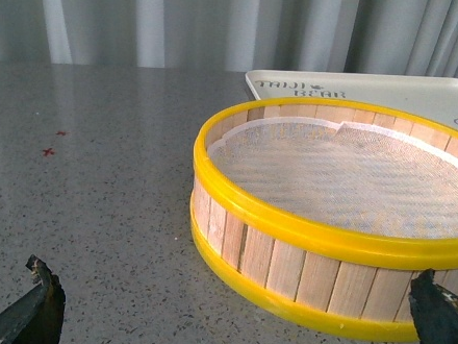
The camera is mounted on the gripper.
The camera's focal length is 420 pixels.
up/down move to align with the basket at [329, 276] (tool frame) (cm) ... down by 7.2
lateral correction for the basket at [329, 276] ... right
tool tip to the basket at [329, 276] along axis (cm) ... 9.1
